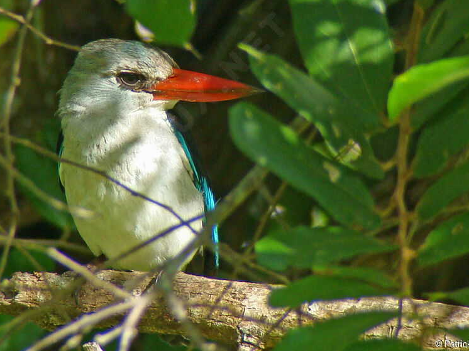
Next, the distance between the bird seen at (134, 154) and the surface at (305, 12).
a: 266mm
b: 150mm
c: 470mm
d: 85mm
b
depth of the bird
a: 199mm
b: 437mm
b
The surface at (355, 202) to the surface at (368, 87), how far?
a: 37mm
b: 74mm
a
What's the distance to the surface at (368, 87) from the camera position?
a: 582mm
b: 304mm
b
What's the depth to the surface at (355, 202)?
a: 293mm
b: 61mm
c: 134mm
a
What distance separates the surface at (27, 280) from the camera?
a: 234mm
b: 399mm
b
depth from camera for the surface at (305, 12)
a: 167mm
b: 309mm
b
